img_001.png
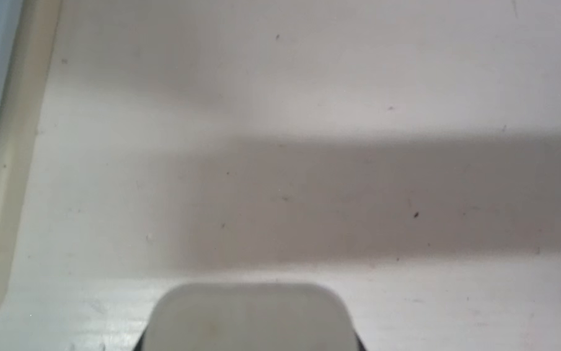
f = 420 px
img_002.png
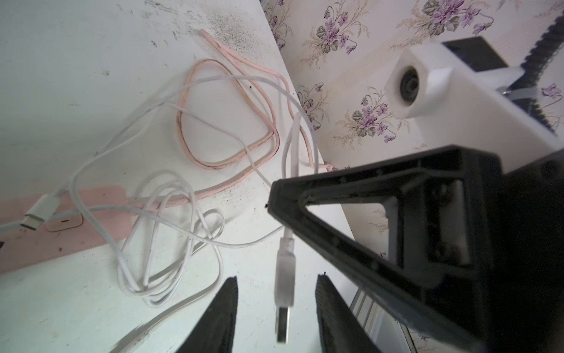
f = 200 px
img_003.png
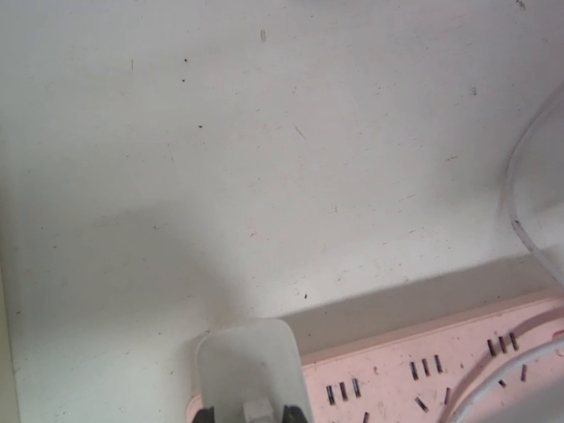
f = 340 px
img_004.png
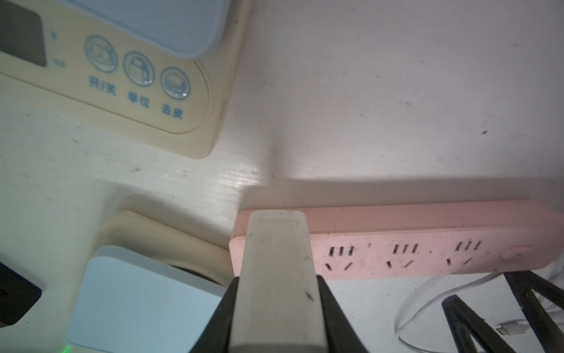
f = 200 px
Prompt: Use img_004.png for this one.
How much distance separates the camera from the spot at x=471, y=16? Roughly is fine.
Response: 9 cm

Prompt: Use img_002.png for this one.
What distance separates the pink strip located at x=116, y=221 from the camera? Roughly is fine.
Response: 16 cm

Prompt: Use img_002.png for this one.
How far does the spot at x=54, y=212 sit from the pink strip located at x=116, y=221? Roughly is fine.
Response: 4 cm

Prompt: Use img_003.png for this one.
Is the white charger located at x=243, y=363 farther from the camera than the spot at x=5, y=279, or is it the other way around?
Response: the spot at x=5, y=279

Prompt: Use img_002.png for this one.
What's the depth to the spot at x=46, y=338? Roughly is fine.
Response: 14 cm

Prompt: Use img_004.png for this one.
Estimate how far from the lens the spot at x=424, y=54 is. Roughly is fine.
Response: 10 cm

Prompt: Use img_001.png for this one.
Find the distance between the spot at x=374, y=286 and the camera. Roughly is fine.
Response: 19 cm

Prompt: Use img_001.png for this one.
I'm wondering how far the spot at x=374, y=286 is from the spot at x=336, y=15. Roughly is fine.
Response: 11 cm

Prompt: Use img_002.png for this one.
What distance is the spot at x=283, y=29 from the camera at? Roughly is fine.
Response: 54 cm

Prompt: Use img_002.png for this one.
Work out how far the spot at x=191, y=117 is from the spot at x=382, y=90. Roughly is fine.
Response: 40 cm

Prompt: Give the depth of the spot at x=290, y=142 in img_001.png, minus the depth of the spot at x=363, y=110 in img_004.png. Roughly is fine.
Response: 6 cm

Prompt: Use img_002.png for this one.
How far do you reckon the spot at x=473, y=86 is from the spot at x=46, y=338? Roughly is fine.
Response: 30 cm

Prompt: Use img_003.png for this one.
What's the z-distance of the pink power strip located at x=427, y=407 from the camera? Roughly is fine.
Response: 16 cm

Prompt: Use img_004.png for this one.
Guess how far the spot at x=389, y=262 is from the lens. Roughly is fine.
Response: 14 cm

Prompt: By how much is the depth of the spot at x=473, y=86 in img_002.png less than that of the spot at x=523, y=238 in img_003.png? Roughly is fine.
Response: 13 cm

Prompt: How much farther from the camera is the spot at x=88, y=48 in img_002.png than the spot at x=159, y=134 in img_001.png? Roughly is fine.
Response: 5 cm

